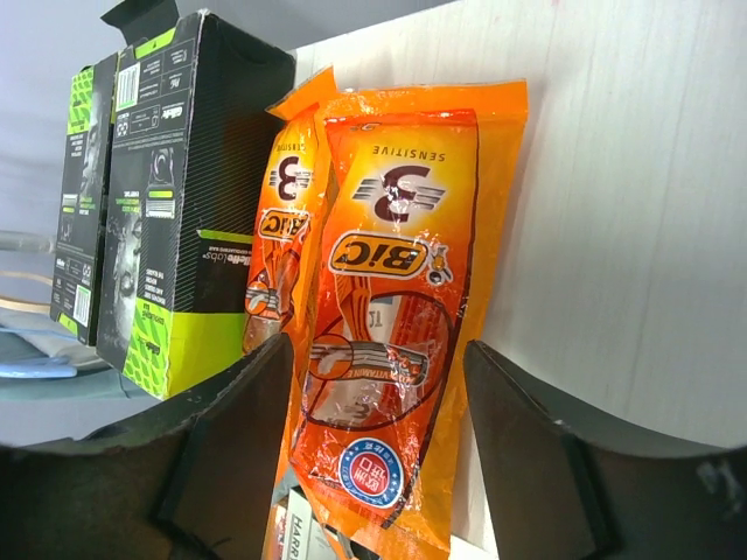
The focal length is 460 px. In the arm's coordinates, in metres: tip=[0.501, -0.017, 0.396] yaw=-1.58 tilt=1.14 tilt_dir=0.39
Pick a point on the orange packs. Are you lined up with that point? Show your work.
Orange packs: at (391, 303)
Where the gripper would land if lowered vertically: (388, 344)
Error right in the image ≈ 0.003 m
Error up in the image ≈ 0.013 m
Image right, in the arm's axes = (cos(yaw), sin(yaw)) = (cos(-1.58), sin(-1.58)) = (-0.009, -1.000)
Image up, in the arm's axes = (-sin(yaw), cos(yaw)) = (1.000, -0.009)
Move = error right · image right + error up · image up = 0.003 · (-0.009, -1.000) + 0.013 · (1.000, -0.009) = (0.013, -0.003) m
New position = tip + move = (0.501, -0.017) + (0.013, -0.003) = (0.514, -0.020) m
Distance to move = √(0.013² + (-0.003)²) = 0.013 m
Lined up (within 0.02 m)? 0.013 < 0.02, so yes
